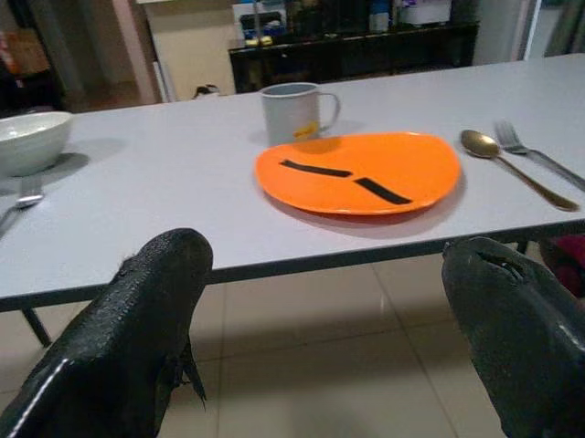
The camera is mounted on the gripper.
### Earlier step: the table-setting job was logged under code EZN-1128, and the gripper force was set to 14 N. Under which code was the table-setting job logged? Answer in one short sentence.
The table-setting job was logged under code EZN-1128.

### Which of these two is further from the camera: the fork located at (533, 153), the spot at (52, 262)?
the fork located at (533, 153)

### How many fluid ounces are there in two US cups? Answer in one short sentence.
There are 16 US fluid ounces in two US cups.

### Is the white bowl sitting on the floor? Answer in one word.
No

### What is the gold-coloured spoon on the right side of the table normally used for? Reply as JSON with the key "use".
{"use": "eating or stirring food"}

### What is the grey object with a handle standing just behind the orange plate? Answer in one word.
Mug

